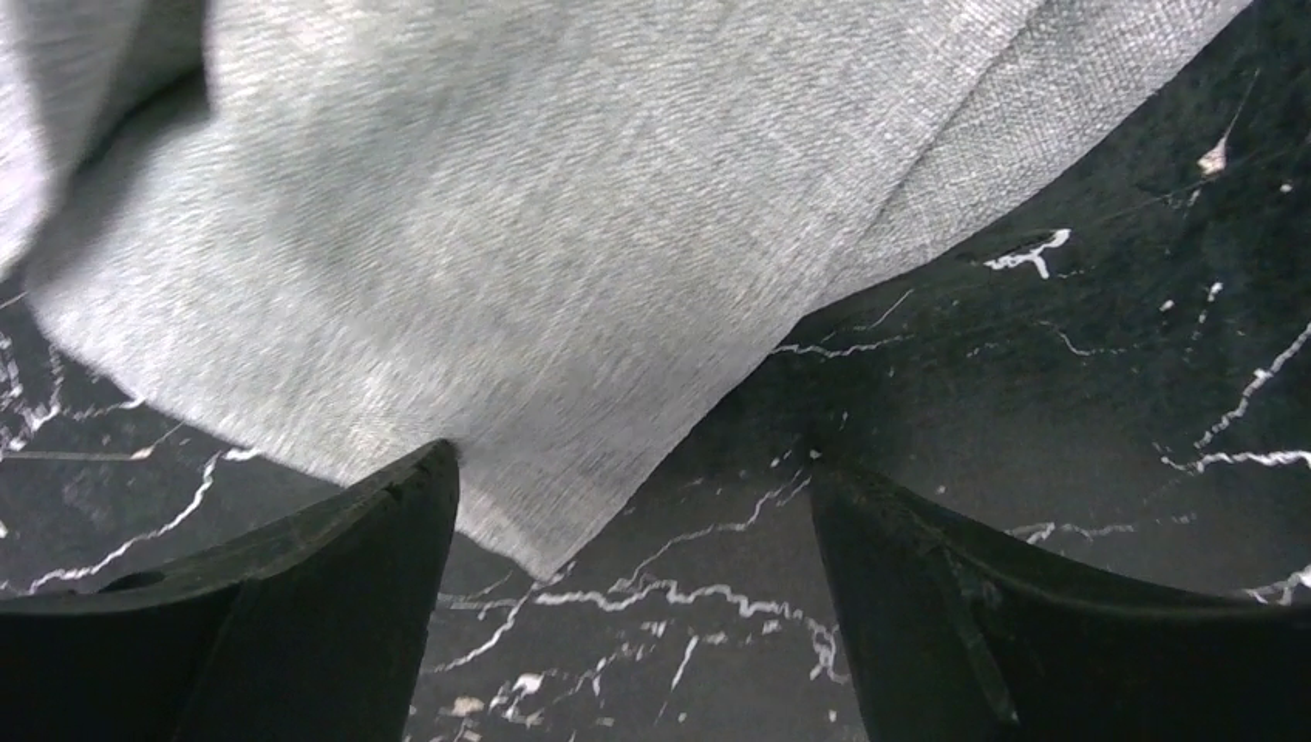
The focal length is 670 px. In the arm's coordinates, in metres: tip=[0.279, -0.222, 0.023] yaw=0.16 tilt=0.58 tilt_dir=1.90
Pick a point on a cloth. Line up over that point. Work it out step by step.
Cloth: at (398, 223)
Spot straight below the gripper: (633, 452)
Error right in the picture ≈ -0.037 m
Error up in the picture ≈ 0.053 m
Picture right, in the arm's axes = (cos(yaw), sin(yaw)) = (cos(0.16), sin(0.16)) = (0.987, 0.159)
Picture up, in the arm's axes = (-sin(yaw), cos(yaw)) = (-0.159, 0.987)
Move = error right × picture right + error up × picture up = -0.037 × (0.987, 0.159) + 0.053 × (-0.159, 0.987) = (-0.045, 0.046) m
Target = tip + move = (0.279, -0.222) + (-0.045, 0.046) = (0.234, -0.176) m
Distance to move = √((-0.045)² + 0.046²) = 0.064 m
Already lined up (within 0.02 m)? 0.064 ≥ 0.02, so no
